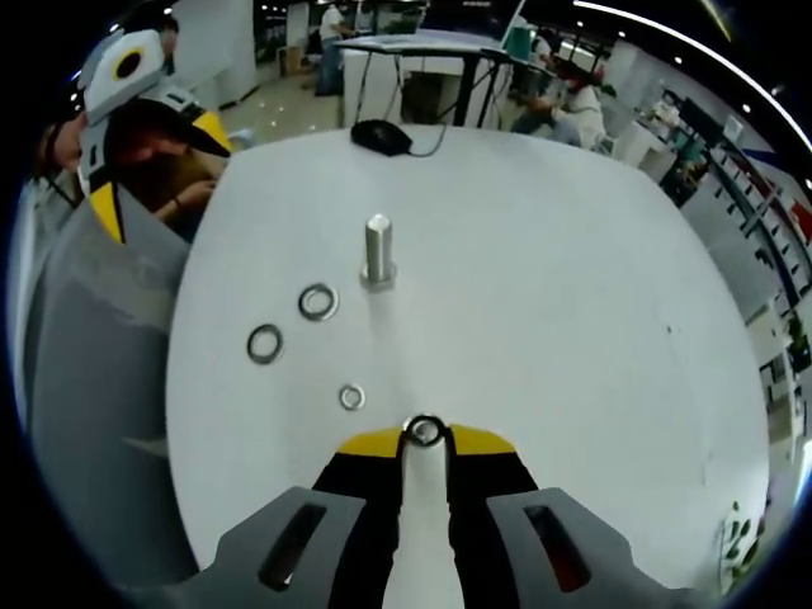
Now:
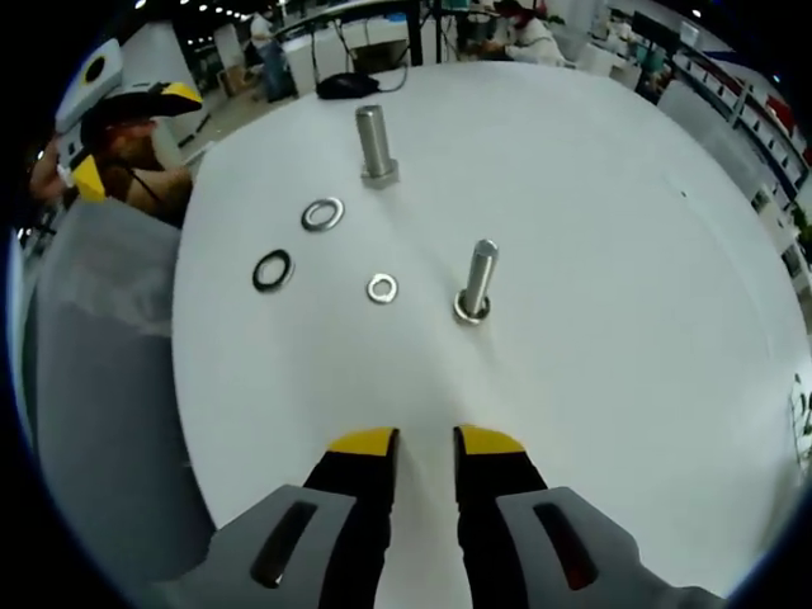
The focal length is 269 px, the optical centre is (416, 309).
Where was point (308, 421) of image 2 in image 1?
[276, 481]
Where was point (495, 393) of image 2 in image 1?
[418, 501]
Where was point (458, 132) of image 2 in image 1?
[467, 235]
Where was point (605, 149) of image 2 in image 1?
[608, 273]
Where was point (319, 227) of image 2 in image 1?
[313, 316]
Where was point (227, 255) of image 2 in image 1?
[227, 306]
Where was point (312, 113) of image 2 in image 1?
[340, 156]
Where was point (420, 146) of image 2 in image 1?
[426, 246]
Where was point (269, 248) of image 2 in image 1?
[265, 319]
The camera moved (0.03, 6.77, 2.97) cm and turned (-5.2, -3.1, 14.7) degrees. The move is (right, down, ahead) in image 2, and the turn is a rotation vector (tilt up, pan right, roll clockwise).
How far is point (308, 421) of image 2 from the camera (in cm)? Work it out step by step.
Same point in image 1: (276, 481)
Lens distortion: too large to triangulate
Depth by eye ~ 13.0 cm
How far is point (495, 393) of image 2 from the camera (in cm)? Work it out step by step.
Same point in image 1: (418, 501)
Lens distortion: too large to triangulate
Depth by eye ~ 13.1 cm
